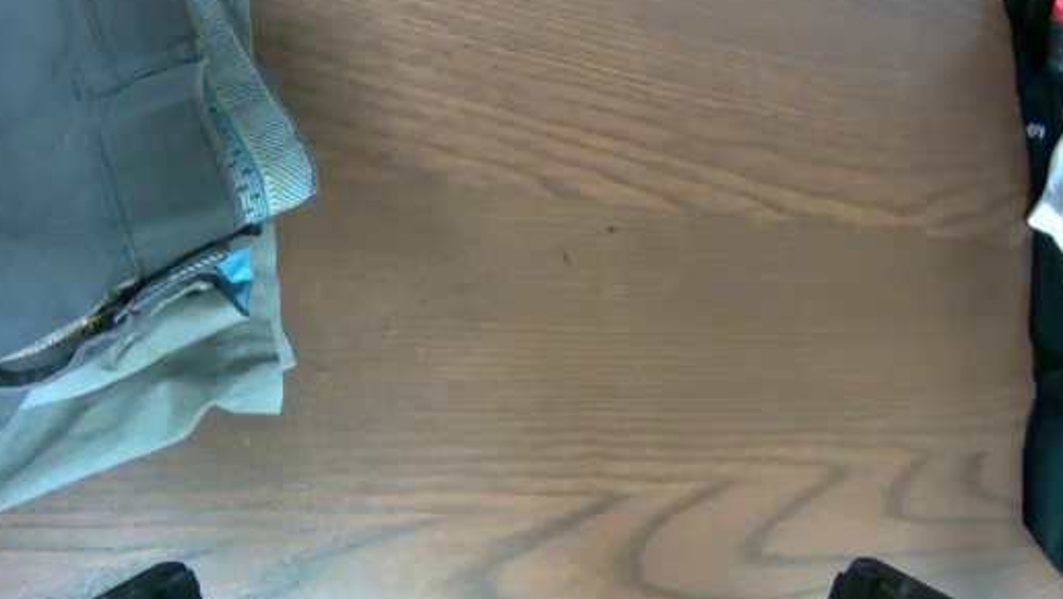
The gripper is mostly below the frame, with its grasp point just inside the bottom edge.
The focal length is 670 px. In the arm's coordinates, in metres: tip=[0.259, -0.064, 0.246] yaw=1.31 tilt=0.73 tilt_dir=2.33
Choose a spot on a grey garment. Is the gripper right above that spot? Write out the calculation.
Grey garment: at (75, 137)
Going straight down, the gripper lands at: (292, 495)
Error right in the image ≈ -0.088 m
Error up in the image ≈ 0.125 m
Image right, in the arm's axes = (cos(yaw), sin(yaw)) = (cos(1.31), sin(1.31)) = (0.258, 0.966)
Image up, in the arm's axes = (-sin(yaw), cos(yaw)) = (-0.966, 0.258)
Move = error right × image right + error up × image up = -0.088 × (0.258, 0.966) + 0.125 × (-0.966, 0.258) = (-0.143, -0.053) m
New position = tip + move = (0.259, -0.064) + (-0.143, -0.053) = (0.116, -0.117) m
Distance to move = √((-0.143)² + (-0.053)²) = 0.153 m
Lined up (within 0.02 m)? 0.153 ≥ 0.02, so no
